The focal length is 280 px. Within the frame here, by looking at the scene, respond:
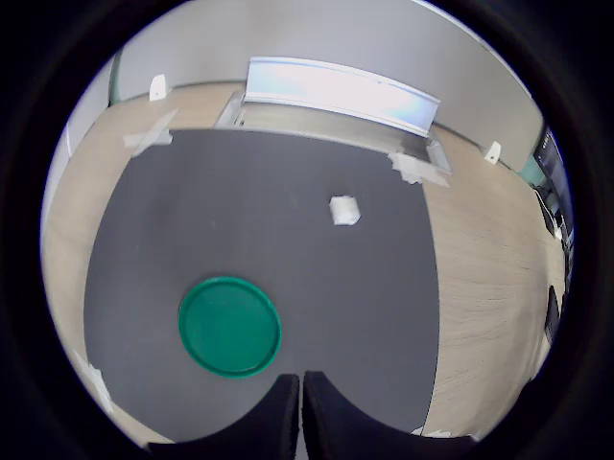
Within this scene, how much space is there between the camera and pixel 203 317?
197mm

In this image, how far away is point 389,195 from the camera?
29.3 centimetres

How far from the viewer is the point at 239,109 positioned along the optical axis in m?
0.35

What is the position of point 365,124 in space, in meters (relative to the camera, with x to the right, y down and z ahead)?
(0.090, -0.186, 0.401)

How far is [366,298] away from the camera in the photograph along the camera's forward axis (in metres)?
0.23

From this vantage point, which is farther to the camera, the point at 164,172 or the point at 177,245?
the point at 164,172

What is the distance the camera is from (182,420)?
14.2cm

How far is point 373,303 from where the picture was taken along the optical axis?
23.0cm

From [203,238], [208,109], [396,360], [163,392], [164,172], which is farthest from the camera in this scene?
[208,109]

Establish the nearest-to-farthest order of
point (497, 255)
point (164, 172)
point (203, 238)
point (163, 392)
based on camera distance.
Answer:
point (163, 392) → point (203, 238) → point (164, 172) → point (497, 255)

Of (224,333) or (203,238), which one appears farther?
(203,238)

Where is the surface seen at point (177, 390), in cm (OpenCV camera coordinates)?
(-11.4, 13.2, 15.8)

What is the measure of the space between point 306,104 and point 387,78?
14.1cm

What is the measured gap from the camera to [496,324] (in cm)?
23.7

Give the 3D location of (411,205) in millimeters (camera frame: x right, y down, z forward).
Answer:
(116, -37, 292)

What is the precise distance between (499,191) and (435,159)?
16.8cm

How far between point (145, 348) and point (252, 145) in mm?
256

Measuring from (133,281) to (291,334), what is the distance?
0.514ft

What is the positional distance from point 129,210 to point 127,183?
4.6 centimetres

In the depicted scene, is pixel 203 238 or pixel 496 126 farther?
pixel 496 126

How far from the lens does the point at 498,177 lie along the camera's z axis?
392 millimetres

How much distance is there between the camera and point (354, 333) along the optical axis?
0.703 feet

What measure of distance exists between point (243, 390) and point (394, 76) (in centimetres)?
44.7
